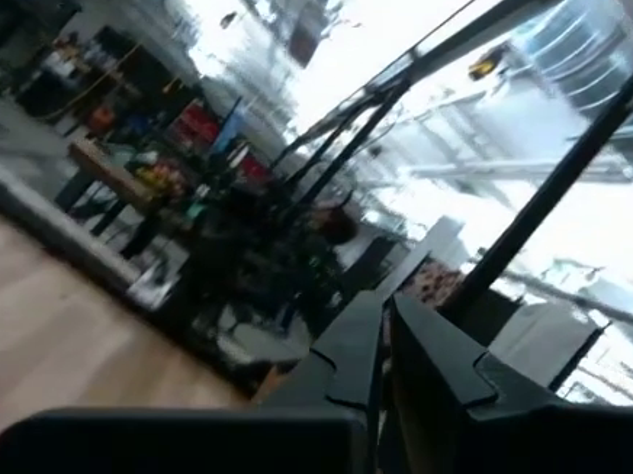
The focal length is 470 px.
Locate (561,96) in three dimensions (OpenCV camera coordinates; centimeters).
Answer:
(146.1, -84.0, 270.0)

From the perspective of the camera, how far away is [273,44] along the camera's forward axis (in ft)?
15.687

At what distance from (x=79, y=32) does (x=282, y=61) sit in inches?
75.32

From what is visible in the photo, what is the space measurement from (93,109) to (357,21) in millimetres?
2657

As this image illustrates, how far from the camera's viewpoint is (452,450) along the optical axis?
2.44 inches

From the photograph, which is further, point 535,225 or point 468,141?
point 468,141

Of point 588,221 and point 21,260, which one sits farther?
point 588,221

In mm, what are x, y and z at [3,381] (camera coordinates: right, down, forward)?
(-271, 126, 424)

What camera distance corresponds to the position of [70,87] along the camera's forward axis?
460.9 cm

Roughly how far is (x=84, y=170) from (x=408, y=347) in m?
1.821

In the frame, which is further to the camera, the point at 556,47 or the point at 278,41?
the point at 278,41

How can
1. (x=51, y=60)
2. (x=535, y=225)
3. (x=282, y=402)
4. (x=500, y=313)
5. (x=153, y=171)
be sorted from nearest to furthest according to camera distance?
(x=282, y=402) → (x=535, y=225) → (x=153, y=171) → (x=500, y=313) → (x=51, y=60)

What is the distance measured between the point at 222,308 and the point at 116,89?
4536 mm

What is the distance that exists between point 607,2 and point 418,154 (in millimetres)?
2808

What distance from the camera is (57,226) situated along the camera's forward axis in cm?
77.6

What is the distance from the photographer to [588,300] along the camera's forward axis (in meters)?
4.142

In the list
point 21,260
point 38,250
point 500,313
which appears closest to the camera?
point 21,260

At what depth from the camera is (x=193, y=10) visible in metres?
4.667

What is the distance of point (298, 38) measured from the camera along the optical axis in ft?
15.276

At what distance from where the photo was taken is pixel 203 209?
628 mm

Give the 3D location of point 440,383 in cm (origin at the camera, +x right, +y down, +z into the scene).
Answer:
(1.8, 2.1, 6.6)

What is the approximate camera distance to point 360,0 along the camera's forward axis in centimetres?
380.0

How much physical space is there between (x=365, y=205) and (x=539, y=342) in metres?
2.363
